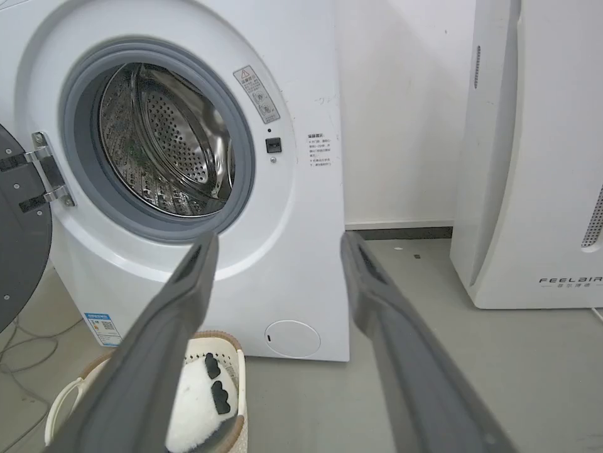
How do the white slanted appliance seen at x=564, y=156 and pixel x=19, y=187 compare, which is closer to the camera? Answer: pixel x=19, y=187
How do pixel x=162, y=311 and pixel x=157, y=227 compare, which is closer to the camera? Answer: pixel x=162, y=311
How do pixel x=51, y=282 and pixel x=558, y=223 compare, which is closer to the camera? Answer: pixel x=558, y=223
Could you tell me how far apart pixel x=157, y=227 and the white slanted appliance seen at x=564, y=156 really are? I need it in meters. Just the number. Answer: 0.736
